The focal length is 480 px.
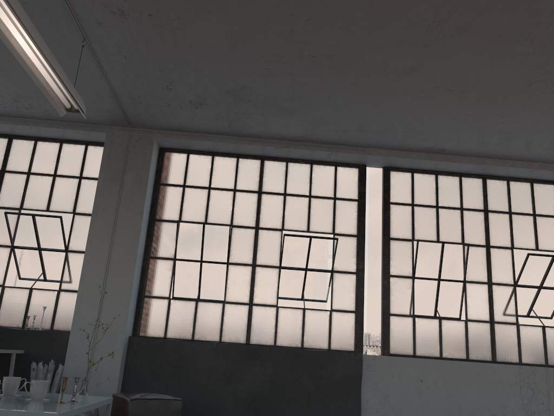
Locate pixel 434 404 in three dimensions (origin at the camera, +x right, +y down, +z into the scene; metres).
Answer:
(1.69, 1.97, 5.15)

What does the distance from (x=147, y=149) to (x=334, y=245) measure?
95.2 inches

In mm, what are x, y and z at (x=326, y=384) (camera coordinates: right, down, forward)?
(529, 1744, 5123)

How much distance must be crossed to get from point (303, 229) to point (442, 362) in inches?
84.2

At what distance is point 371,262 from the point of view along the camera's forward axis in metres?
26.2

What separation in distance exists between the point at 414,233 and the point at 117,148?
12.0ft

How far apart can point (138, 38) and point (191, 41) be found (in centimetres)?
45

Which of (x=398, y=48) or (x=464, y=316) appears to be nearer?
(x=398, y=48)

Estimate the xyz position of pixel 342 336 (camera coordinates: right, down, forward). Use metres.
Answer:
(0.74, 1.30, 5.43)

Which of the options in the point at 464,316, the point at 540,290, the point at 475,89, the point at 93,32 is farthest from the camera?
the point at 464,316

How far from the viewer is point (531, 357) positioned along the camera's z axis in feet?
18.0

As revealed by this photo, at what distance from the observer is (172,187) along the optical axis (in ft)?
19.0

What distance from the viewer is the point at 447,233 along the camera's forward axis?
583 centimetres

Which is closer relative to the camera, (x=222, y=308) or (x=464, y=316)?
(x=222, y=308)

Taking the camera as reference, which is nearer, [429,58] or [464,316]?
[429,58]

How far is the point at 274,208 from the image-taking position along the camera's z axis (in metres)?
5.79

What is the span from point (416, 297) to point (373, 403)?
1338mm

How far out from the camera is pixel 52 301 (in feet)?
17.6

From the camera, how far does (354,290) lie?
5578 millimetres

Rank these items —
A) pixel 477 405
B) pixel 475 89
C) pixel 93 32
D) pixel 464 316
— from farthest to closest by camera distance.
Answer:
pixel 464 316, pixel 477 405, pixel 475 89, pixel 93 32

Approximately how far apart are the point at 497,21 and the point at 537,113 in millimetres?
1571

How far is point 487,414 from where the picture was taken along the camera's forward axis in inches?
203

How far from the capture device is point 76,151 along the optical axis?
19.2 ft
